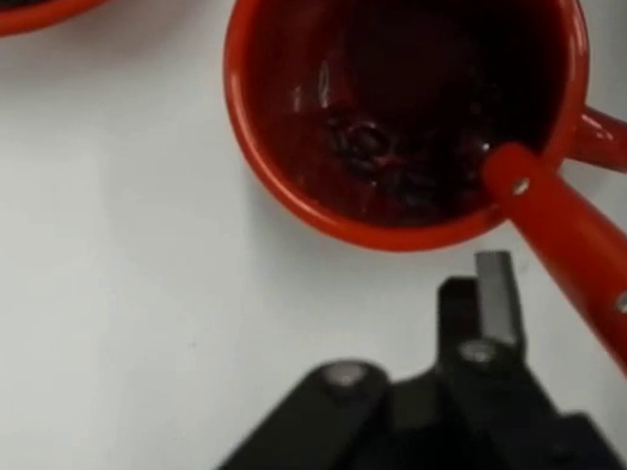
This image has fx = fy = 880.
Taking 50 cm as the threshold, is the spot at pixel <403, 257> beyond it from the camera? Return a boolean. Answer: False
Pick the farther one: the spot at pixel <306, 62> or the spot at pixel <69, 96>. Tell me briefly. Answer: The farther one is the spot at pixel <69, 96>.
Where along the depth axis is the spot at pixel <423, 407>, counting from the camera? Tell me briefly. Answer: Maybe 12.3 cm.
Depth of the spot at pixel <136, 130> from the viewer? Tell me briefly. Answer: 31.9 cm or so.
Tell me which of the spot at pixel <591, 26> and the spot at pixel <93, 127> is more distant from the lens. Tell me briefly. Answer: The more distant is the spot at pixel <93, 127>.
